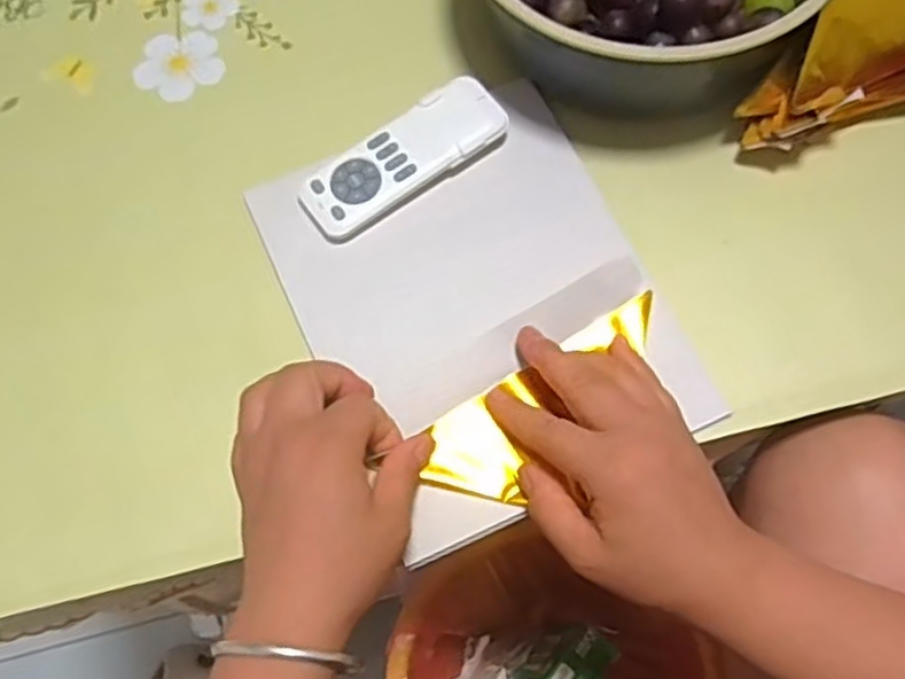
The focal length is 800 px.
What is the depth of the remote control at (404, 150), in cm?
46.9
